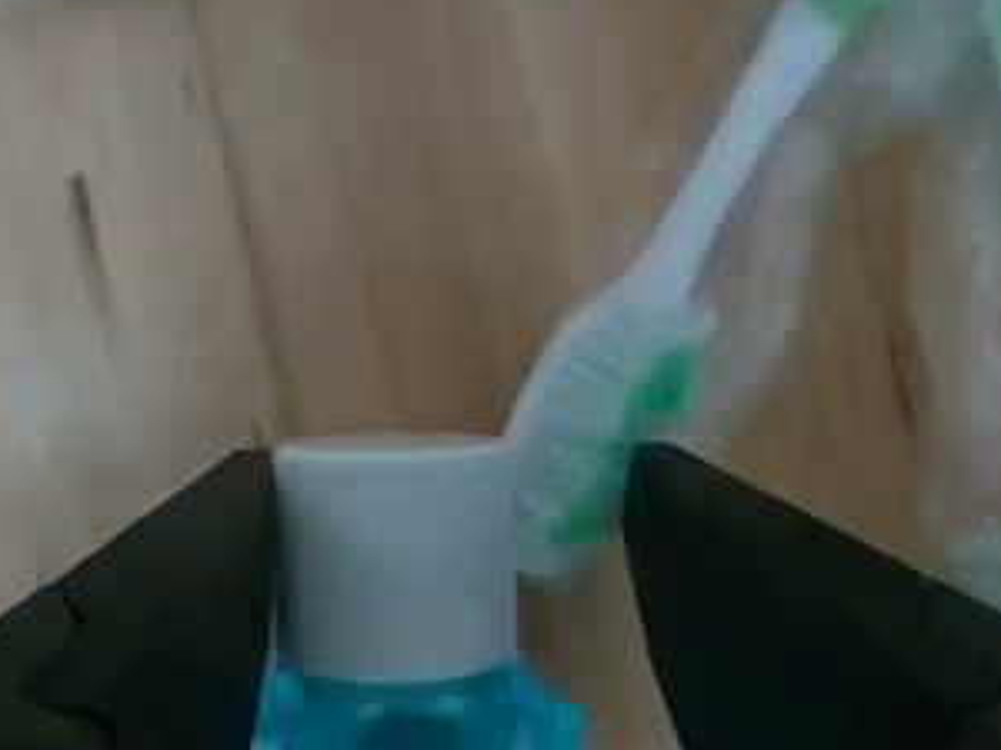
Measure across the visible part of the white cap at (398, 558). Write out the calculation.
Physical size ~ 2.1 cm
Edges: (398, 438), (398, 681)
Size in pixels = 681 - 438 = 243 px
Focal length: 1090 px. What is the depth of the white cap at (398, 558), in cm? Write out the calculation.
Depth = focal length * physical size / size in pixels = 1090 * 2.1 / 243 = 9.4 cm
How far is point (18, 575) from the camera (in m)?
0.112
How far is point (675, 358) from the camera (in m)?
0.101
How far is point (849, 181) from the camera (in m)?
0.114
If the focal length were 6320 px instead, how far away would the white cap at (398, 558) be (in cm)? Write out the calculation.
Depth = focal length * physical size / size in pixels = 6320 * 2.1 / 243 = 54.6 cm
